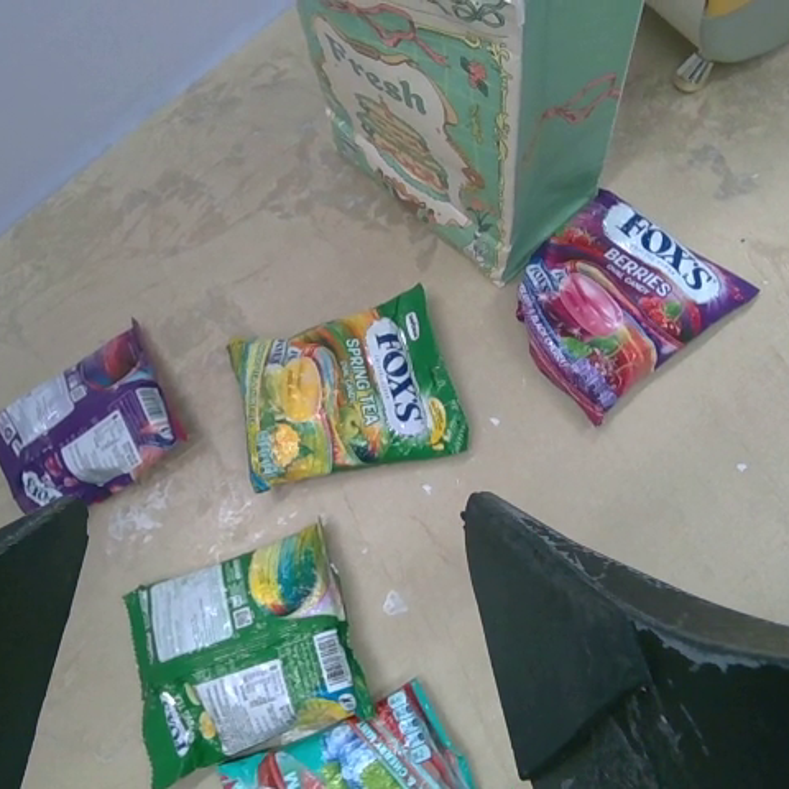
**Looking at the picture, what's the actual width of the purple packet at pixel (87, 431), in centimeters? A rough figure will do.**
My estimate is 15 centimeters.

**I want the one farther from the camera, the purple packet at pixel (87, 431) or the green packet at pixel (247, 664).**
That would be the purple packet.

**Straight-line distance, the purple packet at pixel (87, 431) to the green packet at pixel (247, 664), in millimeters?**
They're about 222 millimeters apart.

